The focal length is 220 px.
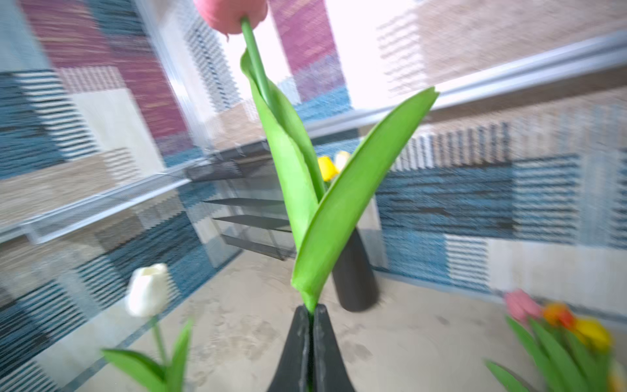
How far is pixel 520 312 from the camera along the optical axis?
33.0 cm

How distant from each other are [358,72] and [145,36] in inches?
30.22

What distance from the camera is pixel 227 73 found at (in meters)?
0.636

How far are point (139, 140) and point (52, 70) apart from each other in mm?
236

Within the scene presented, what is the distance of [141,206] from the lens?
72.2 cm

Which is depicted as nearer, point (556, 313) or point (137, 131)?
point (556, 313)

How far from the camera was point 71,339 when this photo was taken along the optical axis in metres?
0.600

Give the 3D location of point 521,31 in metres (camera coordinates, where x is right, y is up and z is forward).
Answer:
(0.279, 0.200, 0.290)

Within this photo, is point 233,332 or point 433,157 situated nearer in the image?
point 433,157

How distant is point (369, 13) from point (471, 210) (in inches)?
15.02

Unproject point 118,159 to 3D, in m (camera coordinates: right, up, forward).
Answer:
(-0.594, 0.100, 0.682)

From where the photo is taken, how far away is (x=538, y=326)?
0.989 feet

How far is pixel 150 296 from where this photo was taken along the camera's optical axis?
217mm

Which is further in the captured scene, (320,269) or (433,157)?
(433,157)

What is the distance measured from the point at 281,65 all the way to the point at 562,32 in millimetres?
464

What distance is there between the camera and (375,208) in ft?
1.800

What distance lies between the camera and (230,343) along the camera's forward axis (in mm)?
529

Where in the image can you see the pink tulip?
(233,13)
